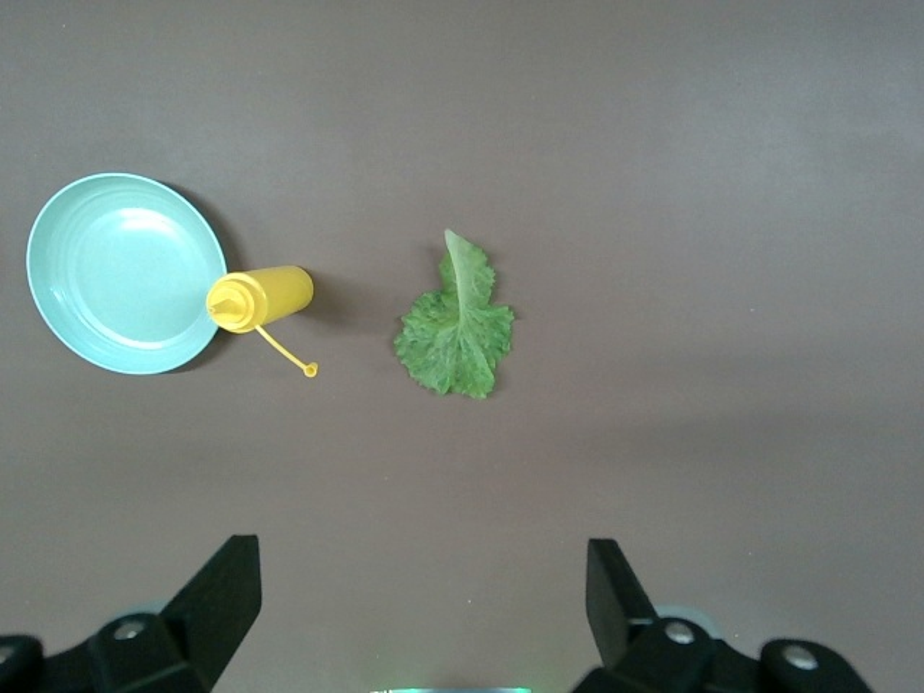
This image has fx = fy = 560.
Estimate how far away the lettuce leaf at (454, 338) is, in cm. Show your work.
True span ≈ 13.8 cm
Edge pixels: (430, 387), (490, 269)
Apparent span = sqrt((490 - 430)^2 + (387 - 269)^2) = 132 px
Distance = focal length * true span / apparent span = 560 * 13.8 / 132 = 58.5 cm
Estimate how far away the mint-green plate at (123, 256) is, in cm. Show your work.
True span ≈ 19.9 cm
Edge pixels: (108, 369), (140, 177)
Apparent span = sqrt((140 - 108)^2 + (369 - 177)^2) = 195 px
Distance = focal length * true span / apparent span = 560 * 19.9 / 195 = 57.1 cm
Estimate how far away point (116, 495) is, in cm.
62.4
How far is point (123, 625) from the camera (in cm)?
10.6
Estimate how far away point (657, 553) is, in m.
0.63
